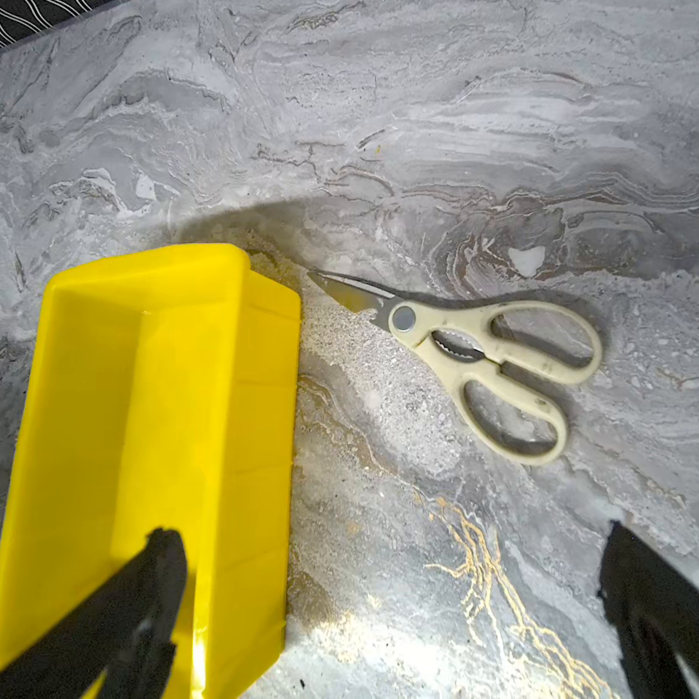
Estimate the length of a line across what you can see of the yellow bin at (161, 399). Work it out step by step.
Physical size ≈ 18.5 cm
Edge pixels: (16, 452), (290, 481)
Apparent size = sqrt((290 - 16)^2 + (481 - 452)^2) = 276 px
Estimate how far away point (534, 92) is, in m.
0.271
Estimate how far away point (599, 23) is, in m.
0.263
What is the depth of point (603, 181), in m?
0.245
